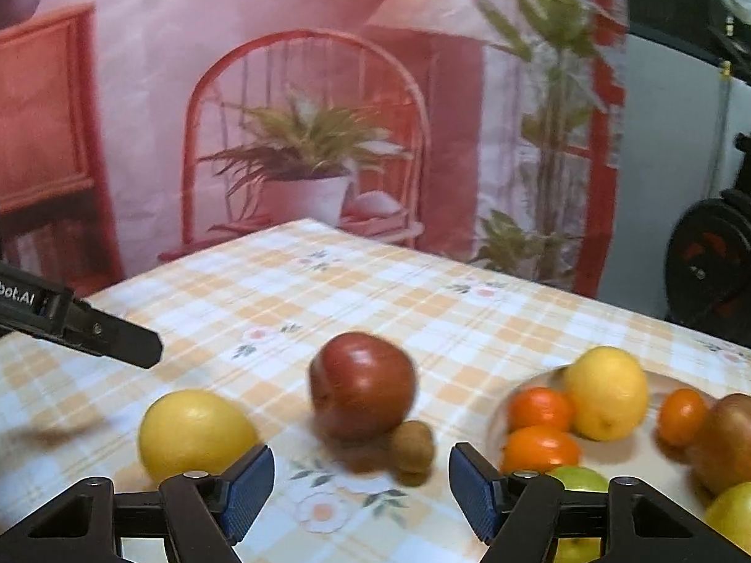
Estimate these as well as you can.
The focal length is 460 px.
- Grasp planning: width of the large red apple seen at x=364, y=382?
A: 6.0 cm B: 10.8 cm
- A
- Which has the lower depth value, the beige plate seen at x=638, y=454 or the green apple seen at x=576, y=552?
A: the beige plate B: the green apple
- B
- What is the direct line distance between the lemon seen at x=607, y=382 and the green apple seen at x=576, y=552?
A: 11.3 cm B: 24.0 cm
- A
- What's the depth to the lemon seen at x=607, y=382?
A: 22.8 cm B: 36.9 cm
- A
